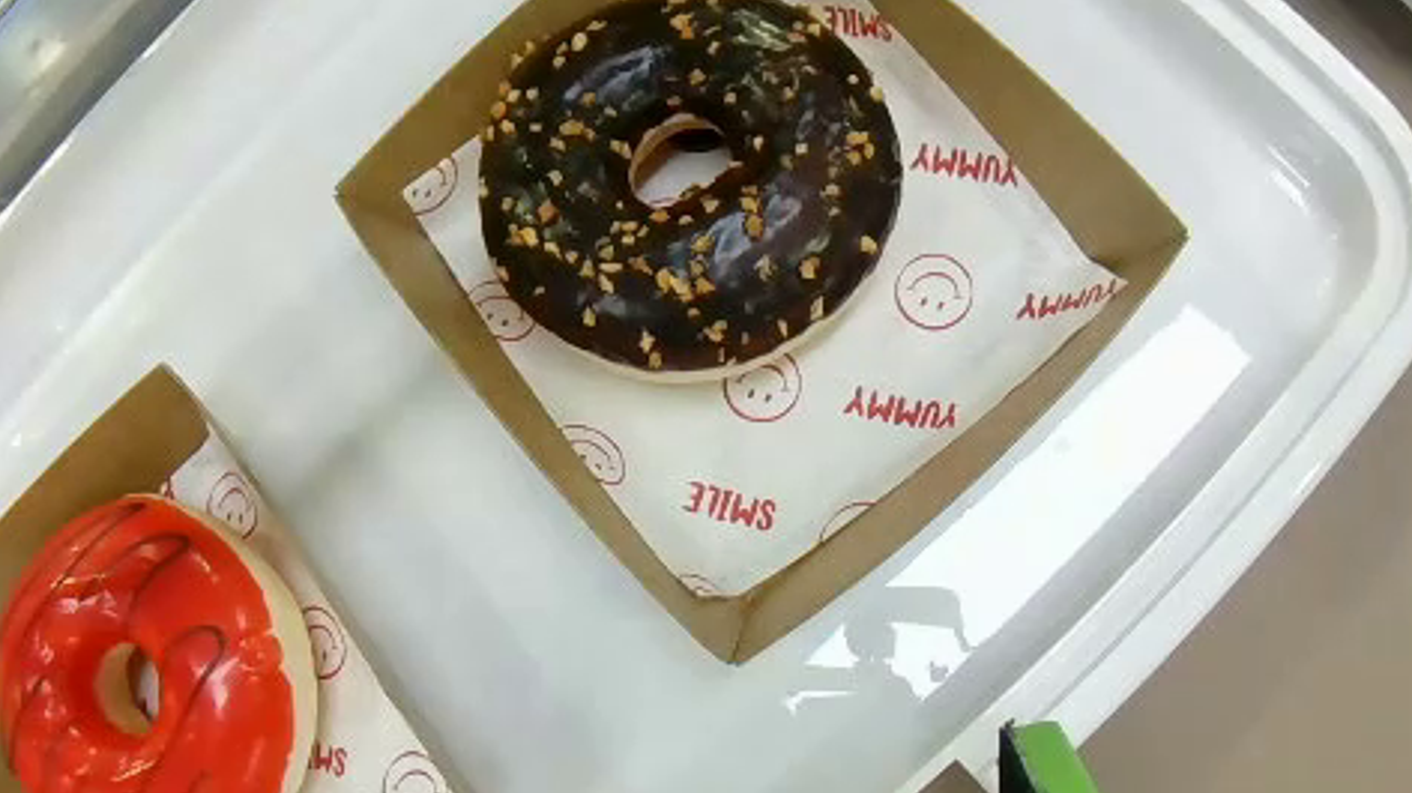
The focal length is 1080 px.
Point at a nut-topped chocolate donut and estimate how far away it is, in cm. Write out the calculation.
Pixel: (710, 279)
Edges: (496, 262), (881, 97)
Size in the image = √((881 − 496)² + (262 − 97)²) = 419 px
Physical size ≈ 9.1 cm
Depth = focal length × physical size ÷ size in the image = 1080 × 9.1 ÷ 419 = 23.5 cm
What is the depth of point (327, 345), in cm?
26.7
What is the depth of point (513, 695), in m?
0.245
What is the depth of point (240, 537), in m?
0.247
